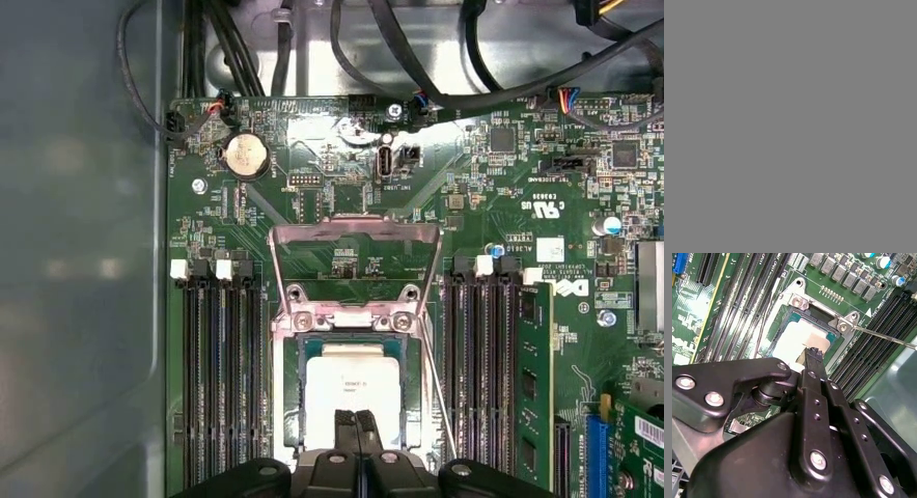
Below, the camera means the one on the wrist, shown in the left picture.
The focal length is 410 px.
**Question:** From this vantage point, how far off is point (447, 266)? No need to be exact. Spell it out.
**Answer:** nineteen centimetres

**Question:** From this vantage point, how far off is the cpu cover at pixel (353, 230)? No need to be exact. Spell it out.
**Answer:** twenty centimetres

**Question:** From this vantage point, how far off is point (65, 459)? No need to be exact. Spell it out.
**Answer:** thirteen centimetres

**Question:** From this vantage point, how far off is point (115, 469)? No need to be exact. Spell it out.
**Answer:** sixteen centimetres

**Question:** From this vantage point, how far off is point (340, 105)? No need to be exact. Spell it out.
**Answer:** twenty centimetres

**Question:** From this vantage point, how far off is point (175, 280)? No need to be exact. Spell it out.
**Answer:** nineteen centimetres

